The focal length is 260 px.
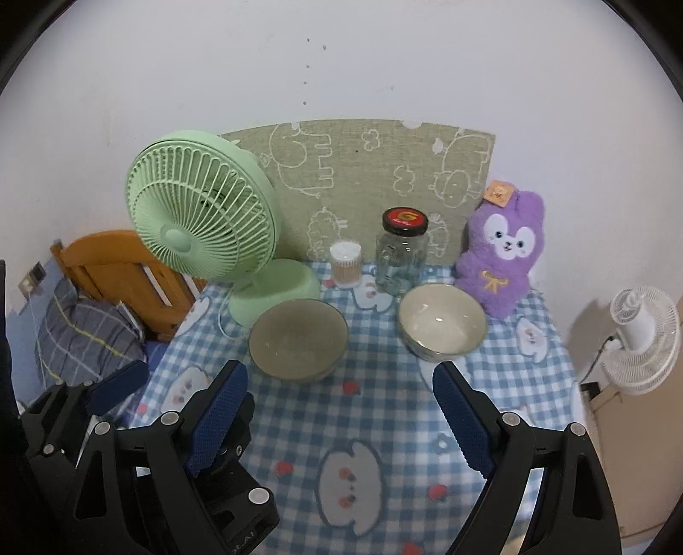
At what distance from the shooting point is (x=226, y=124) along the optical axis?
353mm

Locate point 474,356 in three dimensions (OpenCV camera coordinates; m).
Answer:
(0.202, 0.095, 0.349)

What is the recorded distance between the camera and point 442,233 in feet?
1.483

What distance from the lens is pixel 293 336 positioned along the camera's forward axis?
0.362 m

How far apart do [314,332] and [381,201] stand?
9.77 inches

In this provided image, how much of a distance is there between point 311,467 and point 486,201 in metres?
0.463

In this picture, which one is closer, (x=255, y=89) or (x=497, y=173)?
(x=255, y=89)

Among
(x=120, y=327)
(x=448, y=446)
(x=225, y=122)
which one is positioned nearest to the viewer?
(x=448, y=446)

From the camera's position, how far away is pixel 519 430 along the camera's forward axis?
6.0cm

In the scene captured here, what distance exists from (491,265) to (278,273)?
1.225ft

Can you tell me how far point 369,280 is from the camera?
490 mm

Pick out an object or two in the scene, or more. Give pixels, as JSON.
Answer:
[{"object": "white fan", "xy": [640, 337]}]

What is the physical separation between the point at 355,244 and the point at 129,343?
31.90 inches

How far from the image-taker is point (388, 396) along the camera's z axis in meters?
0.326

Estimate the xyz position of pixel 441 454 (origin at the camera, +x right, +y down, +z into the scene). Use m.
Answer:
(0.124, 0.197, 0.259)

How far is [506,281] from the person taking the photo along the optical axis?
14.10 inches

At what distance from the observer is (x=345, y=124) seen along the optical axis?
34.4cm

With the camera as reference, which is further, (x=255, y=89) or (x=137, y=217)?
(x=255, y=89)
